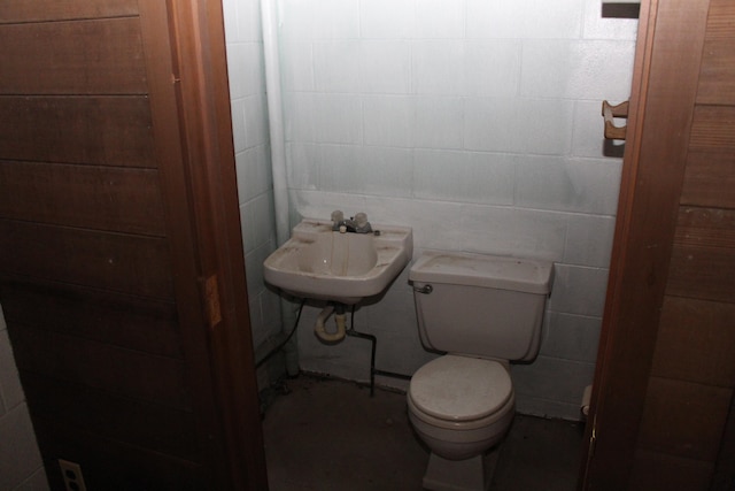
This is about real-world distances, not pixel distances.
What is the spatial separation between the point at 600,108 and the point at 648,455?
132 centimetres

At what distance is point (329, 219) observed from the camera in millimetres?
2516

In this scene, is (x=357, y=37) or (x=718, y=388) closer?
(x=718, y=388)

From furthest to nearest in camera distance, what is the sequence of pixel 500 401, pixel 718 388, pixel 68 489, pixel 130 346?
pixel 500 401 > pixel 68 489 > pixel 130 346 > pixel 718 388

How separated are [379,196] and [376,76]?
1.56ft

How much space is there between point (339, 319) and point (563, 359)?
0.95 m

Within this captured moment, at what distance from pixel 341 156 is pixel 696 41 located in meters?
1.69

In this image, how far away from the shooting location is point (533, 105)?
2100 mm

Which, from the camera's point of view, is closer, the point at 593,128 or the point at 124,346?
the point at 124,346

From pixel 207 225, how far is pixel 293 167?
1.33 meters

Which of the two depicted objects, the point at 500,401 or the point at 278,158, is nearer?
the point at 500,401

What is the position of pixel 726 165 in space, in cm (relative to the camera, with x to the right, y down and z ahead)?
(53, -12, 86)

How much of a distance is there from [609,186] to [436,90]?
72 centimetres

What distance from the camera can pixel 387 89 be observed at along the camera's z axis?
7.41ft

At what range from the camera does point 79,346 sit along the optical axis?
56.8 inches

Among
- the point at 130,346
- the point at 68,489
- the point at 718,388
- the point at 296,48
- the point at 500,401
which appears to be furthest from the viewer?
the point at 296,48

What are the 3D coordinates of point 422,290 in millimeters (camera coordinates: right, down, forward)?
(209, 172, 2240)

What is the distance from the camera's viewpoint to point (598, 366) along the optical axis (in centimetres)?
105

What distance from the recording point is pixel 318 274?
7.23 feet

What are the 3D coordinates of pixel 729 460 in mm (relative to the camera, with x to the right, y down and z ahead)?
(619, 367, 996)

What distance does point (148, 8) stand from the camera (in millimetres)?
1065

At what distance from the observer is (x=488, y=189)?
2258 mm

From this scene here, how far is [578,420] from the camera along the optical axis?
8.12 feet
